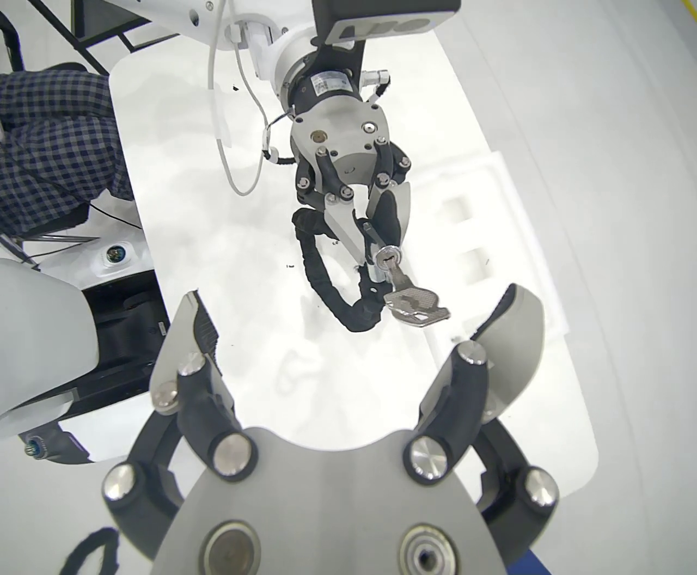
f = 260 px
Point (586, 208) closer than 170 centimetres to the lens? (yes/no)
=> Yes
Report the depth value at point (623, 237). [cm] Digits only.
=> 108.1
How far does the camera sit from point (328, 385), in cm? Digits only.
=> 40.4
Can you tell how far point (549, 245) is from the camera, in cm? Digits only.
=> 107.0
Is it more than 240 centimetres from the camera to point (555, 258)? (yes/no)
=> No
